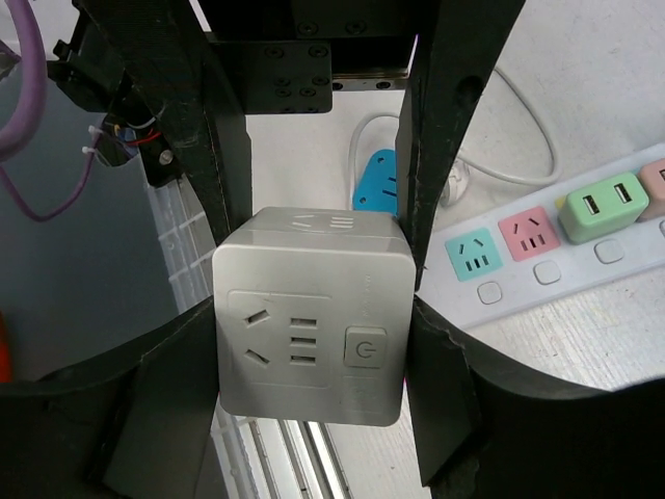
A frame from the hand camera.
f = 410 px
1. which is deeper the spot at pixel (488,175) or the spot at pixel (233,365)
The spot at pixel (488,175) lies farther out.
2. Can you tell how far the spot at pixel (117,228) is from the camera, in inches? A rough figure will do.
19 inches from the camera.
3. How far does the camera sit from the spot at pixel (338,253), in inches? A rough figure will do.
About 4 inches.
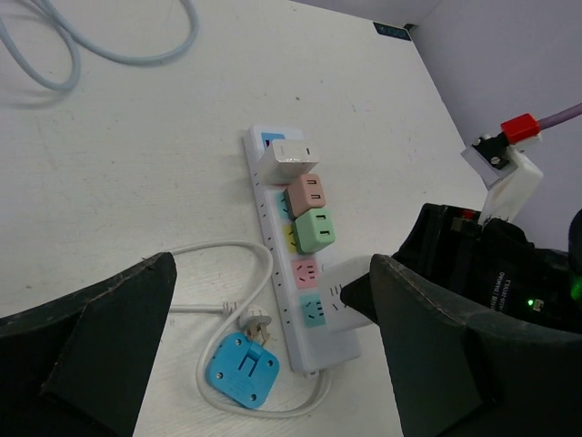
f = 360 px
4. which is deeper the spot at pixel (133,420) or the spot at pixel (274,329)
The spot at pixel (274,329) lies farther out.
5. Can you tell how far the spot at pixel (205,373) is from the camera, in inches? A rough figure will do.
13 inches from the camera.
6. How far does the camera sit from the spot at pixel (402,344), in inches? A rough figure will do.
About 4 inches.
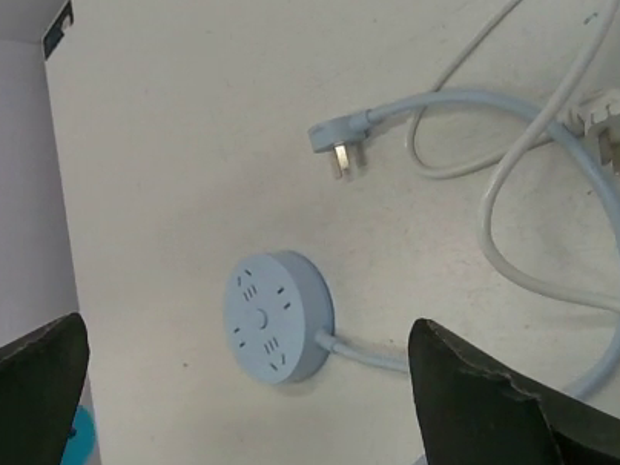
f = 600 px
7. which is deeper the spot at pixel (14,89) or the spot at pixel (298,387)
The spot at pixel (14,89) lies farther out.
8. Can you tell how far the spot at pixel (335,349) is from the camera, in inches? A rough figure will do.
16 inches from the camera.
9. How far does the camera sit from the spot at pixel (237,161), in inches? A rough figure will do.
About 21 inches.
